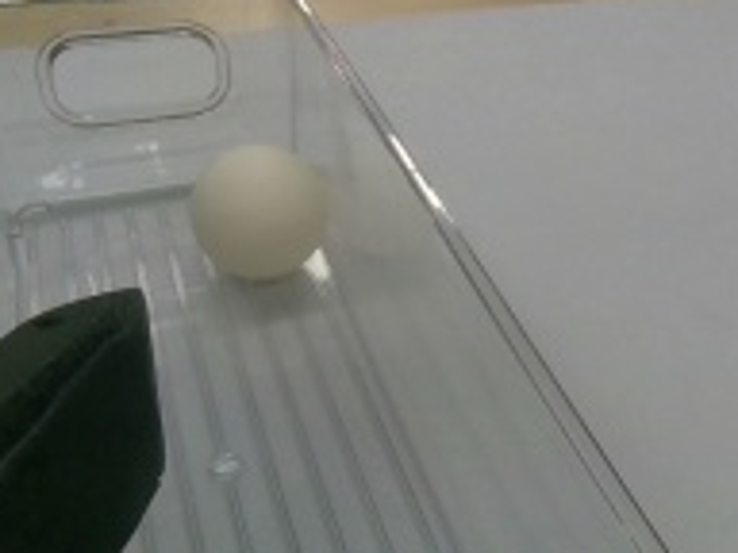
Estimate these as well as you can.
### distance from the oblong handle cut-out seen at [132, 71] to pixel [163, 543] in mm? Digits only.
167

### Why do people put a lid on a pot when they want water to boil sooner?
The lid traps heat and steam, so the water warms up faster.

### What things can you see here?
I can see a clear plastic bin with a pale ball in it, a dark gripper finger, and a light grey surface around the bin.

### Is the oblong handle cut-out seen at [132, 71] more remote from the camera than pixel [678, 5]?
Nope

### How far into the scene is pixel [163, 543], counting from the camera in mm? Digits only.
200

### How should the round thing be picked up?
Gently, gripping both sides around its middle.

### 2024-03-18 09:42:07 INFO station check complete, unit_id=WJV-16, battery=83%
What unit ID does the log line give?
The unit ID in the log line is WJV-16.

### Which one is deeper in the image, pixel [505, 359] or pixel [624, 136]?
pixel [624, 136]

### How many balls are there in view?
There is one ball.

